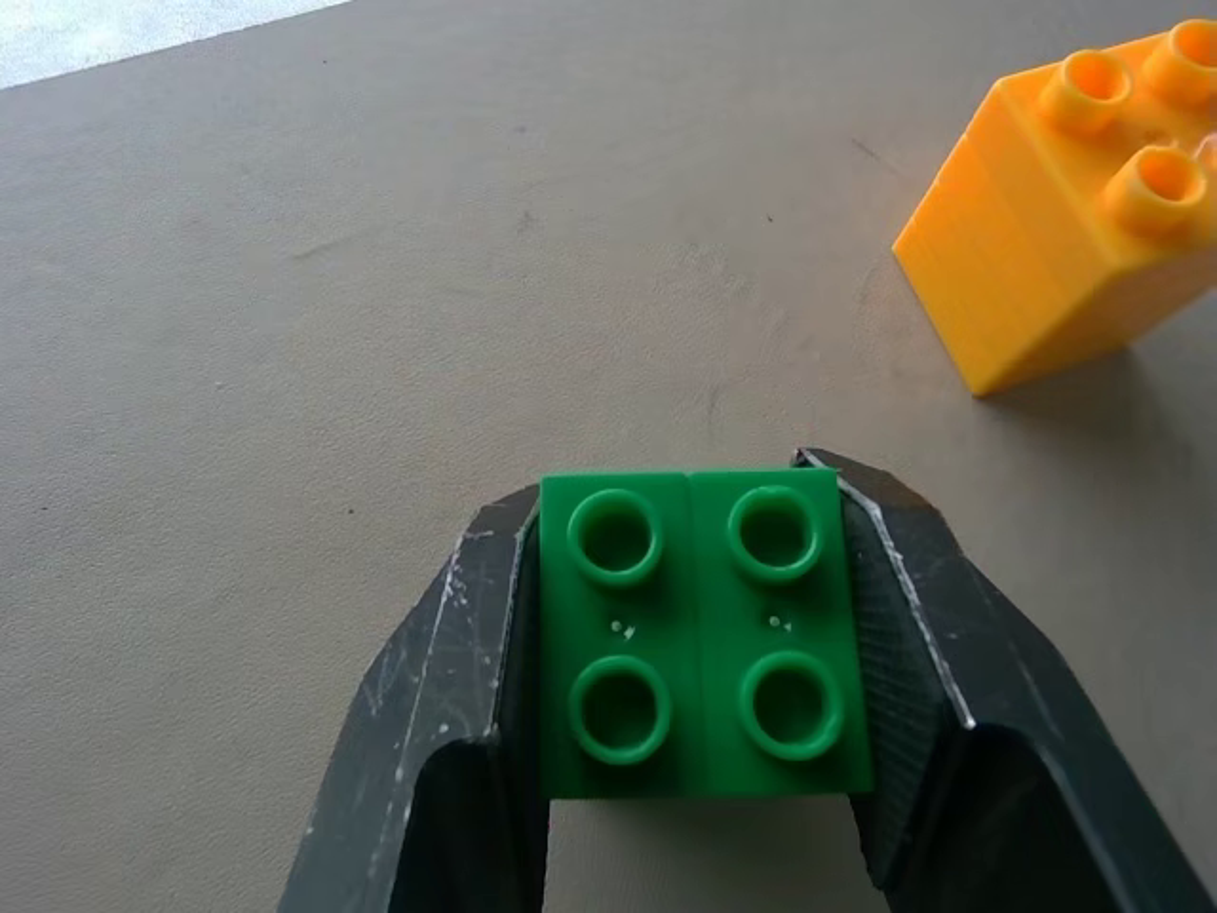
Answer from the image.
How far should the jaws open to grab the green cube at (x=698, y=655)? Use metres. approx. 0.032 metres
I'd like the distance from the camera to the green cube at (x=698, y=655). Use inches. approx. 3.0 inches
